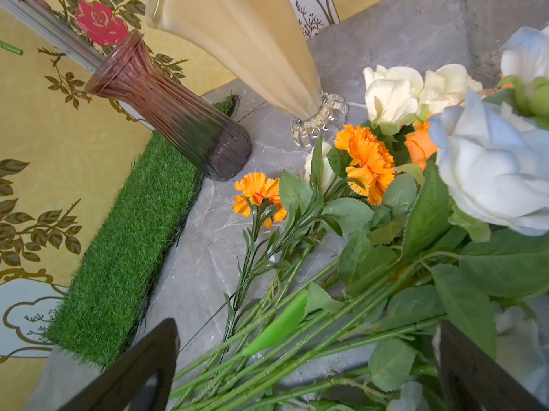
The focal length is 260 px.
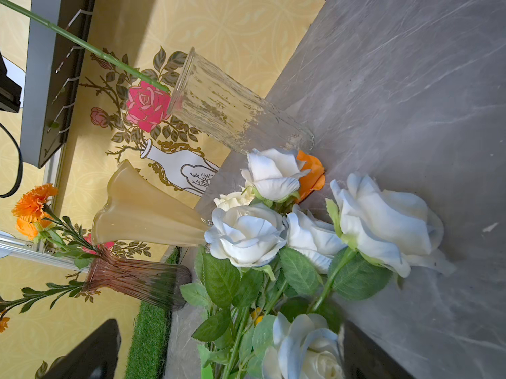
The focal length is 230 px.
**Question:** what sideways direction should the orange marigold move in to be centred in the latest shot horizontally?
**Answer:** Right

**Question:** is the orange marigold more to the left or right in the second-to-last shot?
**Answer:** Right

